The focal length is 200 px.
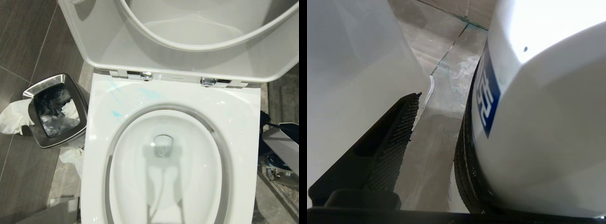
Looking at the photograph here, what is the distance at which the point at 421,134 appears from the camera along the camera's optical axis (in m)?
0.30

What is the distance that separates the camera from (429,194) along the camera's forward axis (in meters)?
0.25

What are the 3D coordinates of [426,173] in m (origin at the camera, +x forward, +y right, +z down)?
(0.261, -0.038, 0.080)

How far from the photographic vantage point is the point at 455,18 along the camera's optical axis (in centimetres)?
43.8

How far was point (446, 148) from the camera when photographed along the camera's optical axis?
0.29 m

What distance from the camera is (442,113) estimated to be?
0.32 metres

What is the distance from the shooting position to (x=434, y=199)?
0.804 feet

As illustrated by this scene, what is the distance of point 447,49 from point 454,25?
7.1cm

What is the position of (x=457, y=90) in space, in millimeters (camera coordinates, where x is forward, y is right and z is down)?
(350, 2, -38)

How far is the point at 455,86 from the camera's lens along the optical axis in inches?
13.97

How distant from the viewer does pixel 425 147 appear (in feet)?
0.93

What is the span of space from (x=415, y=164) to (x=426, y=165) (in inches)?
0.61

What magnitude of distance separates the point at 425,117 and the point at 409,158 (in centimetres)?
6.8

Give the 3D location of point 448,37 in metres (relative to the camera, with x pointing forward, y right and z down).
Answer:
(0.409, -0.015, -0.152)

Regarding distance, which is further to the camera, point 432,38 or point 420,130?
point 432,38

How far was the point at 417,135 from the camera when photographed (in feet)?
0.97

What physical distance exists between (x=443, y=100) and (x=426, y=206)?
6.33 inches

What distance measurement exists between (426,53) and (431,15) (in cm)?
10.9

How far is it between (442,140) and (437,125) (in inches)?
1.02
